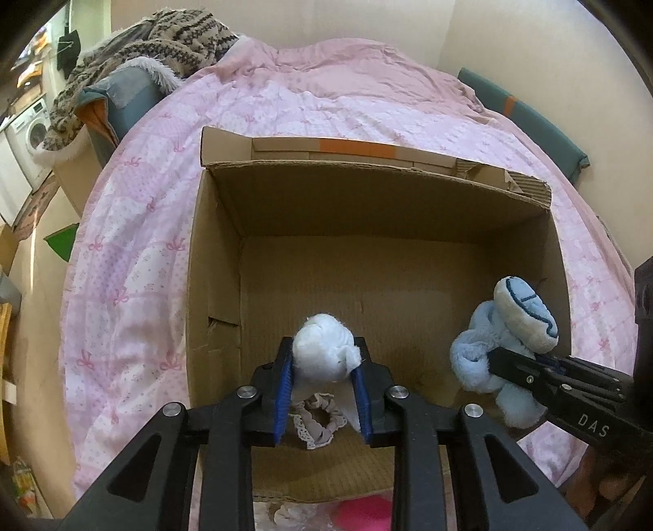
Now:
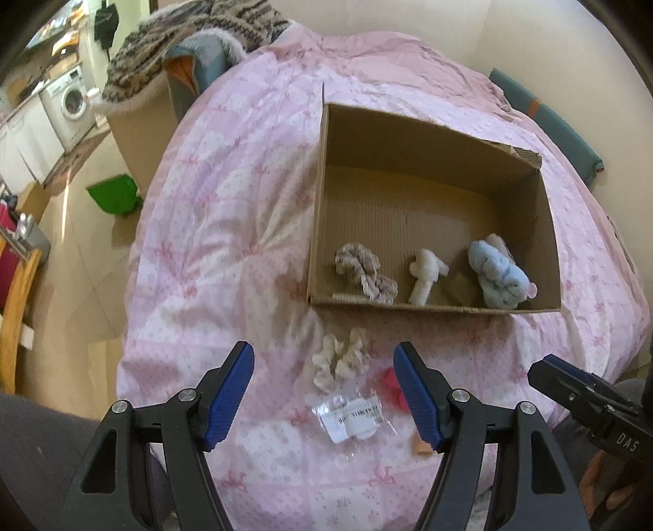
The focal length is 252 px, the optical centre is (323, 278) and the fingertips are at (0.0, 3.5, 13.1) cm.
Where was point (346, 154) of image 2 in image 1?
[262, 220]
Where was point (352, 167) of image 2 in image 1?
[278, 236]
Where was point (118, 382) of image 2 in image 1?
[76, 493]
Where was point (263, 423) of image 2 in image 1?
out of view
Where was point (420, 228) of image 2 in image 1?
[381, 315]
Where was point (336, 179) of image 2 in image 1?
[256, 259]
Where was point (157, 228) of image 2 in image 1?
[73, 334]
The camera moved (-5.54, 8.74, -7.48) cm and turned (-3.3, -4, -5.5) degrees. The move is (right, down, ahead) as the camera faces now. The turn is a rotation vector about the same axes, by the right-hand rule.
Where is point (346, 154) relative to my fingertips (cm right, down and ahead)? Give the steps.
Match in image 1: (262, 220)
Lens distortion: small
Without the rotation = (262, 220) rotated by (3.3, 4, 5.5) degrees = (286, 201)
Shift in x = 286 - 346 = -60 px
Pixels from centre = 286 - 323 = -37 px
Depth = (focal length * move right - pixels from centre * move ahead) / shift = (252 * (-5.54) - (-37) * (-7.48)) / (-60) = (-1396.08 - 276.76) / (-60) = -1672.84 / (-60) = 27.9 cm
Right of the camera: about 2.8 cm
Down from the camera: about -14.9 cm
From the fingertips = (right, down, depth) - fingertips = (2.8, -14.9, 27.9) - (0.0, 3.5, 13.1) = (2.8, -18.4, 14.8) cm
Would closing now pinch that exact spot? no
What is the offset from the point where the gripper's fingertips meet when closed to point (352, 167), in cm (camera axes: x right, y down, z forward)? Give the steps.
Match in image 1: (278, 236)
Lens distortion: too large to triangulate
Depth by eye: about 29.6 cm
Right of the camera: about 3.6 cm
Down from the camera: about -14.0 cm
From the fingertips = (right, down, depth) - fingertips = (3.6, -14.0, 29.6) - (0.0, 3.5, 13.1) = (3.6, -17.5, 16.5) cm
Would closing now pinch that exact spot? no
